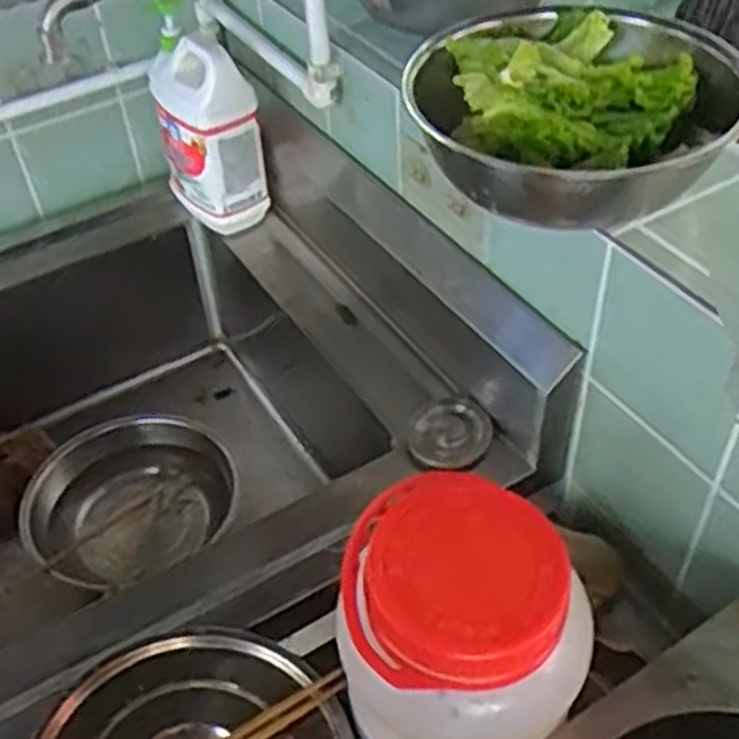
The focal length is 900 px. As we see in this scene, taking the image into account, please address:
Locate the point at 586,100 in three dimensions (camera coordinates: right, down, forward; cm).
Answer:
(15.3, -19.0, 64.6)

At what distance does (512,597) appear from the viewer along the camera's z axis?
0.551 m

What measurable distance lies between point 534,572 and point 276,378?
2.526ft

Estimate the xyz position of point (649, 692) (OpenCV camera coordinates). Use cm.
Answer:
(19.4, 22.4, 62.3)

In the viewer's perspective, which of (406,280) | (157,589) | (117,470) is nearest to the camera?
(157,589)

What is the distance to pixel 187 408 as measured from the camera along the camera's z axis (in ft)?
4.051

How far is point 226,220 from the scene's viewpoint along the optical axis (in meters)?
1.024

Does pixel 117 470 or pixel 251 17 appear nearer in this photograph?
pixel 251 17

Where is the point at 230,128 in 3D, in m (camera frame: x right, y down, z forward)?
(-0.143, -0.248, 0.933)

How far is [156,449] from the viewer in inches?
44.25

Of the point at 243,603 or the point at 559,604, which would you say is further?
the point at 243,603

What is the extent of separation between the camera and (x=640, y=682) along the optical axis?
0.630 metres

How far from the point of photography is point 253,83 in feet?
3.062

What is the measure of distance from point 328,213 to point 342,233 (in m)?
0.027

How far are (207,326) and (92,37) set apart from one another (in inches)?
17.80

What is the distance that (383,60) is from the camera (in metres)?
0.864

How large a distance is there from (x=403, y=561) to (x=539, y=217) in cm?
28.4

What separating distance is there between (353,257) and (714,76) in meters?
0.451

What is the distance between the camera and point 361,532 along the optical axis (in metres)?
0.583

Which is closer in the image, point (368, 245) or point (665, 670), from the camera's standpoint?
point (665, 670)

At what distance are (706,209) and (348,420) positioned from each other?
28.06 inches

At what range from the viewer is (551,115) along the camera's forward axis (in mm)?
645

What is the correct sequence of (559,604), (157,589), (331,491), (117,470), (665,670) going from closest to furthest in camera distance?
(559,604) → (665,670) → (157,589) → (331,491) → (117,470)
